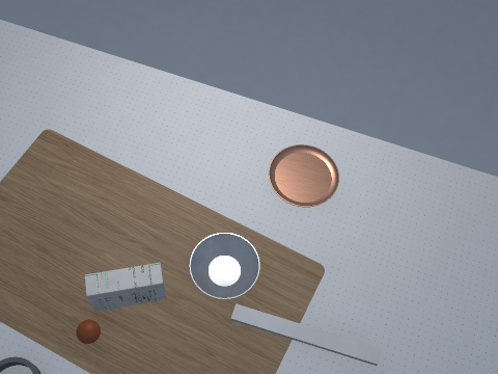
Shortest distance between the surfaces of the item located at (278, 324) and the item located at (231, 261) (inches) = 0.6
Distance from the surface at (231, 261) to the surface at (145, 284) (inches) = 7.1
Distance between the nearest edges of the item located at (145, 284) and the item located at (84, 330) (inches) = 0.8
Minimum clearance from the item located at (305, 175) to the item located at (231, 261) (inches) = 4.7
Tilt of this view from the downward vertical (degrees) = 28
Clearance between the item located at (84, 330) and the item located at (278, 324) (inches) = 8.7
